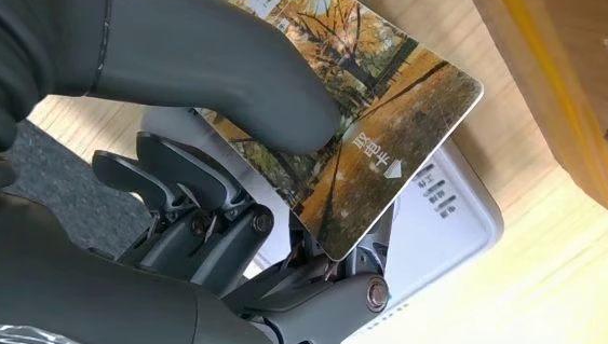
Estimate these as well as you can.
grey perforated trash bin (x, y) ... can't see any grey perforated trash bin
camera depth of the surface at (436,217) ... 18 centimetres
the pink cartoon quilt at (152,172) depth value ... no pink cartoon quilt in this image
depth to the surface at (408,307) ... 23 centimetres
